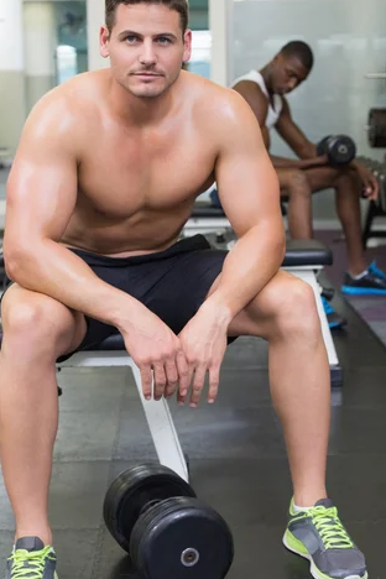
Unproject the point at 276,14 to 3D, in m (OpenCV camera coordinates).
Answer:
(0.50, -1.64, 5.87)

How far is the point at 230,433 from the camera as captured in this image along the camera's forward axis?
2.40 meters

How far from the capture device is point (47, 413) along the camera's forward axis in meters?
1.55

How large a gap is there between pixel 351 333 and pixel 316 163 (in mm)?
767

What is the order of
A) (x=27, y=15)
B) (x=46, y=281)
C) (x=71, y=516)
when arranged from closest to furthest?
(x=46, y=281) → (x=71, y=516) → (x=27, y=15)

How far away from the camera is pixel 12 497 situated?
1.55 m

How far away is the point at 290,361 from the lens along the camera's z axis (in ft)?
5.38

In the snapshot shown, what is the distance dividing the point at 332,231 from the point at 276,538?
14.5 ft

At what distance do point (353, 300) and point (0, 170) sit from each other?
3.37 m

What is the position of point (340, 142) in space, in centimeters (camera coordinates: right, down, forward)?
(56, -56, 374)

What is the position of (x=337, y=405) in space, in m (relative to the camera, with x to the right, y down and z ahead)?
(0.38, 0.31, 2.62)

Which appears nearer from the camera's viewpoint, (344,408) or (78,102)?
(78,102)

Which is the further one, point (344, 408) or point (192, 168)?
point (344, 408)

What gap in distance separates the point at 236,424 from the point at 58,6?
14.5 ft

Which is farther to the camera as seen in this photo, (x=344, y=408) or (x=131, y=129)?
(x=344, y=408)

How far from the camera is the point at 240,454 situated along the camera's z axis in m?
2.24

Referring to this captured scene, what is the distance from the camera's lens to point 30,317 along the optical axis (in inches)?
60.0

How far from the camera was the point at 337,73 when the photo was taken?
5913 millimetres

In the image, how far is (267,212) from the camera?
170 cm

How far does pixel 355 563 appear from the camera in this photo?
1564mm

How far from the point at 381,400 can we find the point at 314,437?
1.05 m

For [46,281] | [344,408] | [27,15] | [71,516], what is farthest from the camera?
[27,15]

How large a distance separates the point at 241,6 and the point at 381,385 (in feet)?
12.0
